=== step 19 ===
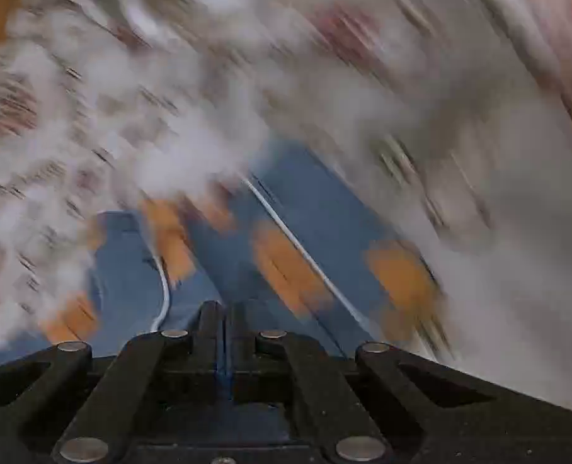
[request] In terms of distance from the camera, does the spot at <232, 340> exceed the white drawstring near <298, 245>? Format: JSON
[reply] {"value": false}
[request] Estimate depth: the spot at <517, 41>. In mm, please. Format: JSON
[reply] {"value_mm": 112}
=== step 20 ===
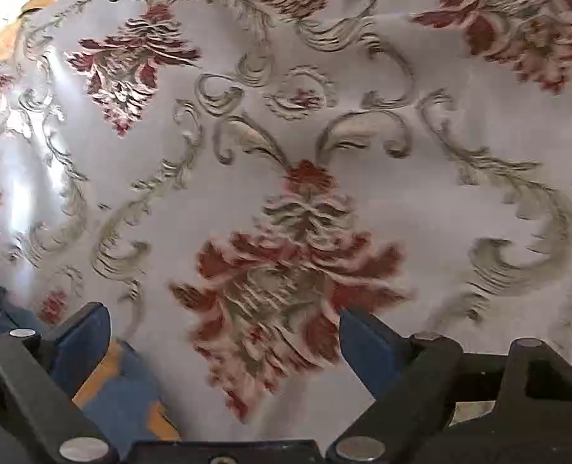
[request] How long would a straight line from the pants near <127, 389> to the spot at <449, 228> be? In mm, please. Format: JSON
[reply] {"value_mm": 215}
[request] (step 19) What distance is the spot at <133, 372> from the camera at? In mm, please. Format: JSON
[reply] {"value_mm": 76}
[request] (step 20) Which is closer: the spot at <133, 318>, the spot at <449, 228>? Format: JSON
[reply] {"value": "spot at <449, 228>"}
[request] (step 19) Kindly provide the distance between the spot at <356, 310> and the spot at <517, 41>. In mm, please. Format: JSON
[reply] {"value_mm": 115}
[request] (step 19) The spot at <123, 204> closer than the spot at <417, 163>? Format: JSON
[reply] {"value": false}
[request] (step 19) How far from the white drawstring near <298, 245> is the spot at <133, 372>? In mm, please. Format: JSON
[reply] {"value_mm": 141}
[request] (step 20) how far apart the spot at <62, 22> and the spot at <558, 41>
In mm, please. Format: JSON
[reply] {"value_mm": 549}
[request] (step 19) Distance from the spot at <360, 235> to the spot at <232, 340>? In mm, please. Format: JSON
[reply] {"value_mm": 107}
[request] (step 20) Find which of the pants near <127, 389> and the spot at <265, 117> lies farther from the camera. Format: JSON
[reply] {"value": "spot at <265, 117>"}
